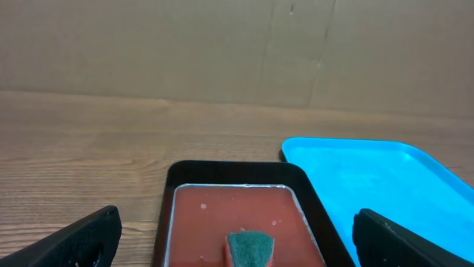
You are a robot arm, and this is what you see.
which way to nudge the arm for the black tray at pixel <189, 171>, left or right -> left
What's the depth of the black tray at pixel <189, 171> in this frame, in centimetres? Just the number. -> 33.4
